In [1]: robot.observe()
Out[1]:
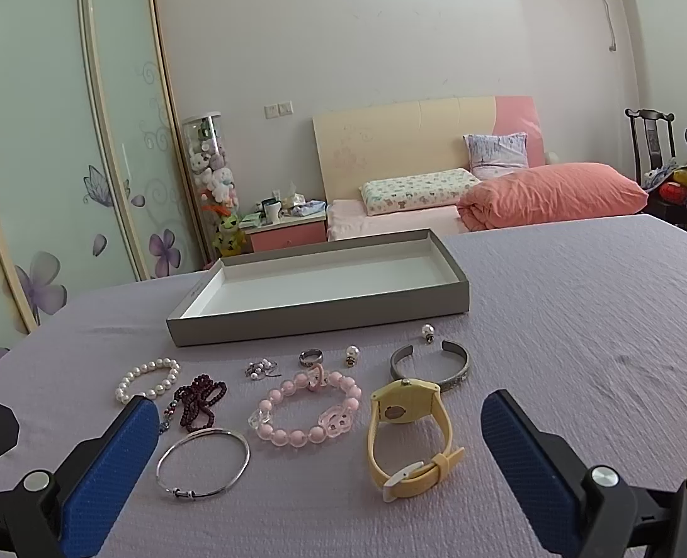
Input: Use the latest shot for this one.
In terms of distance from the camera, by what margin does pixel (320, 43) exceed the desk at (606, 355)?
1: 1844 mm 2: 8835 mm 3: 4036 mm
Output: 1: 1844 mm
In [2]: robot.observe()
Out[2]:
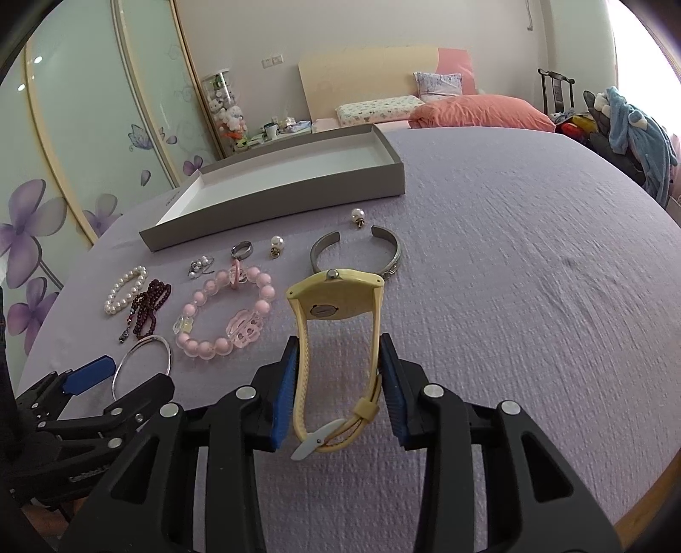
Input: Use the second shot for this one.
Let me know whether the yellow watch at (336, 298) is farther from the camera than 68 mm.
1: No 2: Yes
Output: 2: Yes
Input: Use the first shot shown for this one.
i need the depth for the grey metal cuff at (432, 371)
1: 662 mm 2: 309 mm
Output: 2: 309 mm
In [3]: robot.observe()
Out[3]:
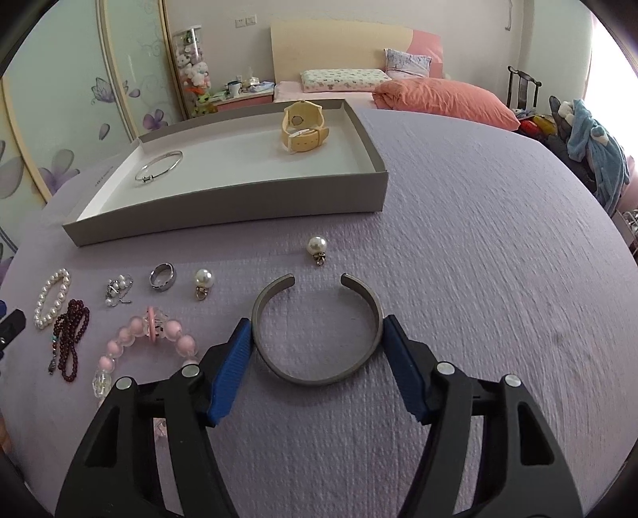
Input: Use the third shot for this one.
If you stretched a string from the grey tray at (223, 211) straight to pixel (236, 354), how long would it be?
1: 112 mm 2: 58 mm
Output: 1: 112 mm
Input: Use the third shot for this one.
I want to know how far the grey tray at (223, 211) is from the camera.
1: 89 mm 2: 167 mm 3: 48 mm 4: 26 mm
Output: 2: 167 mm
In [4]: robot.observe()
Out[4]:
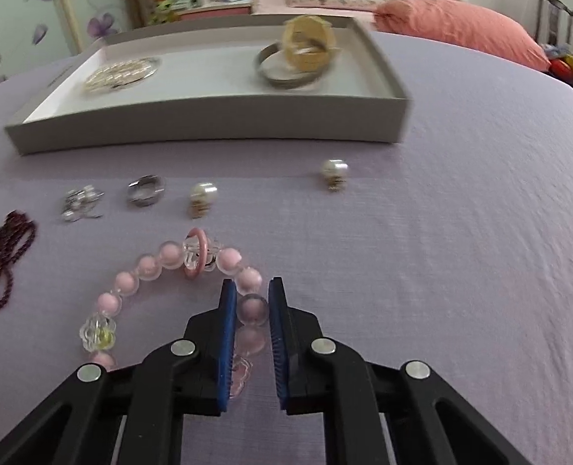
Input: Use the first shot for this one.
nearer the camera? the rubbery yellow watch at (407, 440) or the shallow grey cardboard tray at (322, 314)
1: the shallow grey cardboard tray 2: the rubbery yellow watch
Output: 2: the rubbery yellow watch
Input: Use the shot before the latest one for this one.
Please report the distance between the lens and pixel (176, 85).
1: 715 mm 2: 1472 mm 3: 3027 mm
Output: 2: 1472 mm
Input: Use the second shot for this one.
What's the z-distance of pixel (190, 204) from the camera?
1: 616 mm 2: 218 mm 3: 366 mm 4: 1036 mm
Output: 3: 366 mm
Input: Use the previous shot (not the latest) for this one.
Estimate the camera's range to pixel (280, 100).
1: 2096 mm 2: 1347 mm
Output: 2: 1347 mm
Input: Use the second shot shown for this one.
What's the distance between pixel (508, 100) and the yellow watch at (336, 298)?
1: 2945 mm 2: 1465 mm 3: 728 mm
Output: 2: 1465 mm
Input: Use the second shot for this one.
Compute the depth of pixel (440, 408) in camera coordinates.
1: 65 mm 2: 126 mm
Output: 1: 65 mm
